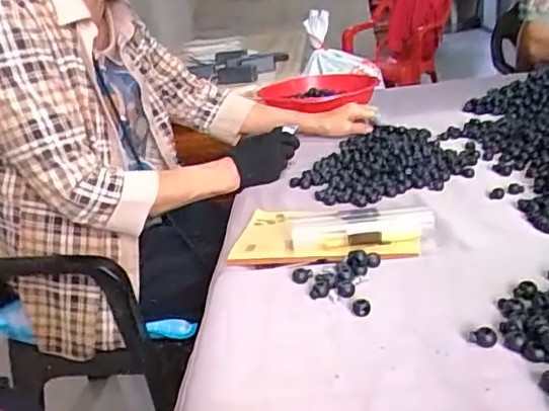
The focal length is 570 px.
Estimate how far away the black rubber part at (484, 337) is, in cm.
43.8
